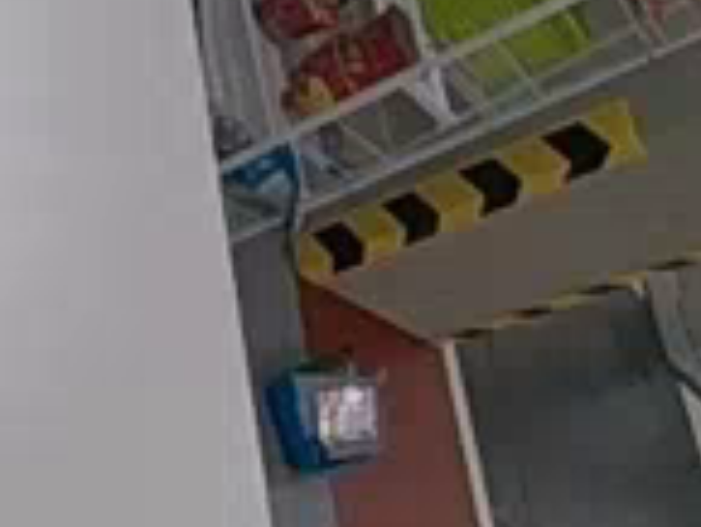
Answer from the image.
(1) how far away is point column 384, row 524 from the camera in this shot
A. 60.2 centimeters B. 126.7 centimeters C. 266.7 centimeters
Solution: C. 266.7 centimeters
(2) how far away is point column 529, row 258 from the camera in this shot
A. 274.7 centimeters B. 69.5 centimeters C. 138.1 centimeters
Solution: A. 274.7 centimeters
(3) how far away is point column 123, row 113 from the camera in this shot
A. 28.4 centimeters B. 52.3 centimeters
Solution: B. 52.3 centimeters
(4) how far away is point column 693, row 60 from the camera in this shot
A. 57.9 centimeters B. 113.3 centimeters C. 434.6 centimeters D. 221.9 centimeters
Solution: D. 221.9 centimeters
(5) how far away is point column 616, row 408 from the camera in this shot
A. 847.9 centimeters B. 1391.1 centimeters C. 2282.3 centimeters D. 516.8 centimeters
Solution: D. 516.8 centimeters
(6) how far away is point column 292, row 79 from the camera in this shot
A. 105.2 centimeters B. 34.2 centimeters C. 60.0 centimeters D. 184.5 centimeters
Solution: D. 184.5 centimeters
